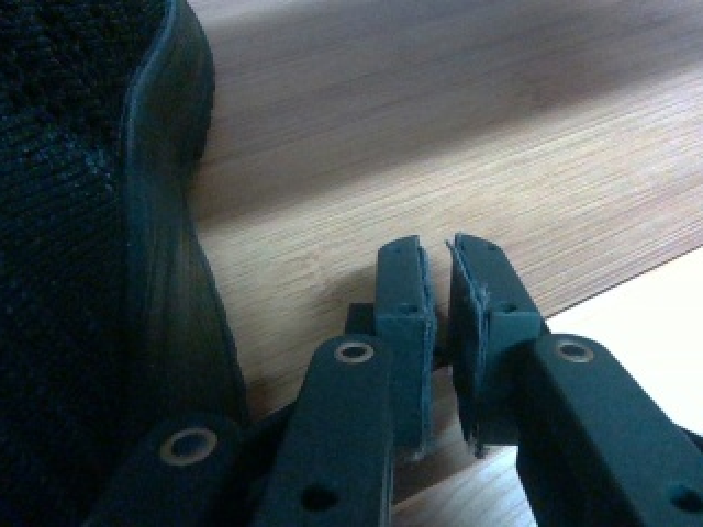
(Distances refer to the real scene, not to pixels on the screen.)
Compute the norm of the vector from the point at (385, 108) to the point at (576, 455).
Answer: 11.9 centimetres
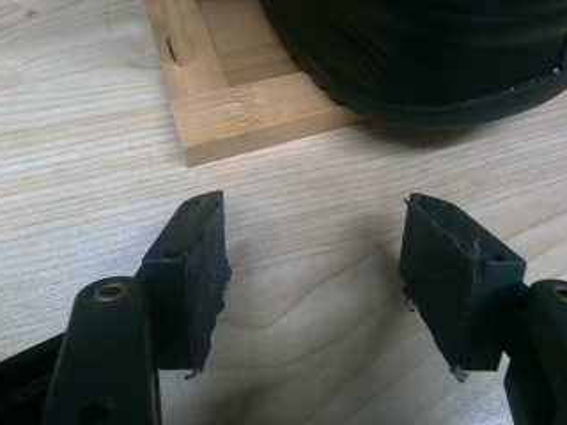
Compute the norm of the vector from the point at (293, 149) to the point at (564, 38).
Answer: 7.6 centimetres
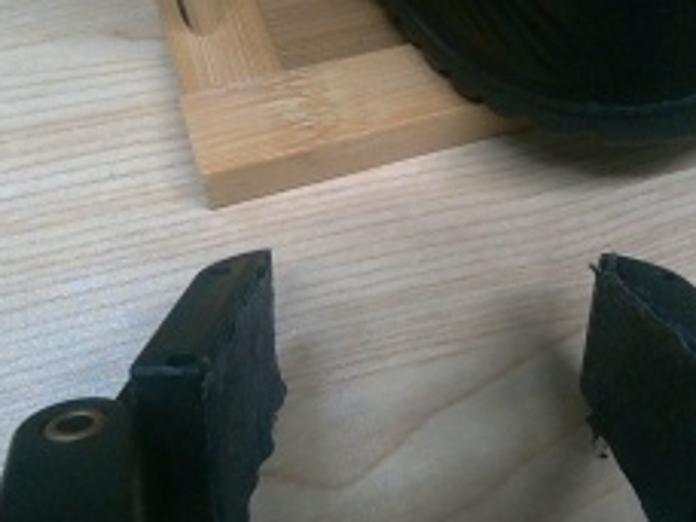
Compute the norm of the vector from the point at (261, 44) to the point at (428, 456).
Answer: 8.6 centimetres
